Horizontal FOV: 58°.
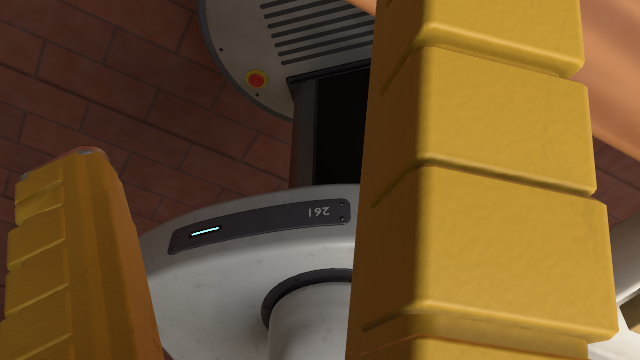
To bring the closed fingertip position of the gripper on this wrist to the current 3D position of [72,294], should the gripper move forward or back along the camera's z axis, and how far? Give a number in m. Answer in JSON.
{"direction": "back", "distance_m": 0.033}

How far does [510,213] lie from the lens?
0.150 ft

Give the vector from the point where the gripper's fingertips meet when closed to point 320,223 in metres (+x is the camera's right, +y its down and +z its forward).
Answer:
(-0.003, 0.056, 0.380)

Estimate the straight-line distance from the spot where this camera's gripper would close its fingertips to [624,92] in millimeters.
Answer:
333

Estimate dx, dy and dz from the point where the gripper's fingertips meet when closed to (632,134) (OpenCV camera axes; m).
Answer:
(0.227, -0.017, 0.282)

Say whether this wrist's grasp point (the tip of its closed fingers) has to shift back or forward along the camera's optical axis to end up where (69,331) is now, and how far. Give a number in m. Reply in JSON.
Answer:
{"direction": "back", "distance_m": 0.040}

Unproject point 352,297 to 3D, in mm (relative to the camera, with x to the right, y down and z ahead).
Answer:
(4, 13, 64)

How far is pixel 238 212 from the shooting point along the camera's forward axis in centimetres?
55.6

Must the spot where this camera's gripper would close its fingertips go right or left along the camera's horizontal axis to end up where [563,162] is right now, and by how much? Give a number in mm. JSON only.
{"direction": "right", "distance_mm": 18}

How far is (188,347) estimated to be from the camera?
62.7cm

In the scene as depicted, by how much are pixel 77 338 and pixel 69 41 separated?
152.9 cm

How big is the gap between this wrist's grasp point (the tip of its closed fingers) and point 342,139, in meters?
0.910

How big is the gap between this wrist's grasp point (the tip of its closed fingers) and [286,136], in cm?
153.2

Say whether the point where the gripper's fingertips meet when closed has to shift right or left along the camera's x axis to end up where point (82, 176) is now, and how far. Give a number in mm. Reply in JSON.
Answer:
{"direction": "left", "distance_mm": 59}

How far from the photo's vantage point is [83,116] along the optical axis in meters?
1.621

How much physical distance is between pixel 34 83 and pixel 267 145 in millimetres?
650

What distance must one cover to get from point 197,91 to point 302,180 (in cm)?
68.1

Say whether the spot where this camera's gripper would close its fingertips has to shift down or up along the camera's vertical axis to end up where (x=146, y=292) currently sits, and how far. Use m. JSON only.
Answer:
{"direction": "down", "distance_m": 0.040}

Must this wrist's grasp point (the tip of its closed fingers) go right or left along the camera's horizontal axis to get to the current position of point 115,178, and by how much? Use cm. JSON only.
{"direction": "left", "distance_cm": 5.5}

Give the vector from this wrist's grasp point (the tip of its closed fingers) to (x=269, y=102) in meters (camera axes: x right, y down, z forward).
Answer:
(-0.116, -0.156, 1.138)
